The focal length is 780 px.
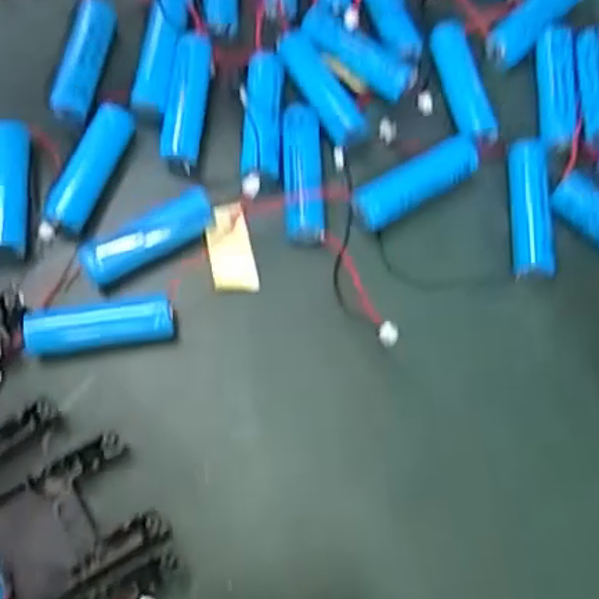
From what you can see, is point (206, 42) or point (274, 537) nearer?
point (274, 537)

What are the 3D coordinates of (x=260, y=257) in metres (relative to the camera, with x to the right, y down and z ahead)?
(-0.014, -0.015, 0.282)

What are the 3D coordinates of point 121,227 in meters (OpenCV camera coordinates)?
(-0.063, -0.026, 0.276)

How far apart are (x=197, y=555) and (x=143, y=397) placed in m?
0.058

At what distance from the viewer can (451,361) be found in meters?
0.277

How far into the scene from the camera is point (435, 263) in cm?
28.3

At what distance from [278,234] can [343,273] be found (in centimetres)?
2.7

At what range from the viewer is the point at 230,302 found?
280 mm

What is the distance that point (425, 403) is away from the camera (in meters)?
0.277

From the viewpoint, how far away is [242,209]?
27.9 centimetres

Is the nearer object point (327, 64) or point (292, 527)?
point (292, 527)

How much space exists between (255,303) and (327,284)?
0.088 ft

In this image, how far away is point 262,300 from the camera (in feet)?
0.922

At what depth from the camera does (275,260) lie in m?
0.282

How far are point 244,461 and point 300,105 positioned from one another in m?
0.134

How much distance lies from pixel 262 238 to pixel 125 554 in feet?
0.379

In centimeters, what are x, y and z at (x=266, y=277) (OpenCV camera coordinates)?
(-1.2, -0.8, 28.2)

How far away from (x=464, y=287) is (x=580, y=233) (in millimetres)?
47

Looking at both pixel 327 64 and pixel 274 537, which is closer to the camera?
pixel 274 537

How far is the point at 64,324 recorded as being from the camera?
0.264 meters

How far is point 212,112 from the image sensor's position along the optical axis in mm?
301
